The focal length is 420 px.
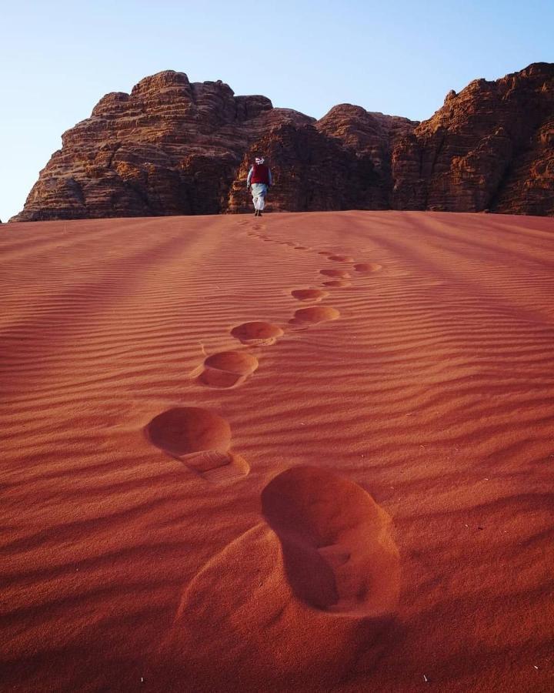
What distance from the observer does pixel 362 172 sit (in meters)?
35.3

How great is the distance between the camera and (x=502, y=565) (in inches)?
48.2

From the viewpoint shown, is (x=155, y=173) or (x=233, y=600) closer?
(x=233, y=600)

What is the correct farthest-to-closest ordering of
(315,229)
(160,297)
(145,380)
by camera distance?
1. (315,229)
2. (160,297)
3. (145,380)

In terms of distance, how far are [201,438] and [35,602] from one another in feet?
2.78

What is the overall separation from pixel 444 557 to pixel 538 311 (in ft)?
9.58

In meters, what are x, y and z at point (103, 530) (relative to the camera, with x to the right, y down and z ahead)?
(-0.55, 0.58, 1.31)

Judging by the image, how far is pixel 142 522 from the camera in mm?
1354

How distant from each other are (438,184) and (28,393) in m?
34.5

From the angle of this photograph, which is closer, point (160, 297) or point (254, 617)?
point (254, 617)

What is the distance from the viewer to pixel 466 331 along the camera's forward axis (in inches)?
116

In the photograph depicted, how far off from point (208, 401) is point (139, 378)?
1.73ft

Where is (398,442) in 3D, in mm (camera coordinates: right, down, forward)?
(521, 411, 1785)

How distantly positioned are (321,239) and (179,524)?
6595 mm

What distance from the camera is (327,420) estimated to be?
1963mm

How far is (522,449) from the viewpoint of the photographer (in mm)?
1714

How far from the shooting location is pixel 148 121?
3888 cm

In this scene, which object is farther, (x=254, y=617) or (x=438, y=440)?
(x=438, y=440)

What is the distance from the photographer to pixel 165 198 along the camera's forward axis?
3131 centimetres

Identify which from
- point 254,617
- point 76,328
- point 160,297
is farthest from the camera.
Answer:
point 160,297

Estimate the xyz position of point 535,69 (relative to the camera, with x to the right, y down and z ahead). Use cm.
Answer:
(1937, -2070, 3109)

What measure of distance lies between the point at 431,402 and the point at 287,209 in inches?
1172

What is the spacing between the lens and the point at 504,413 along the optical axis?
1.96 meters
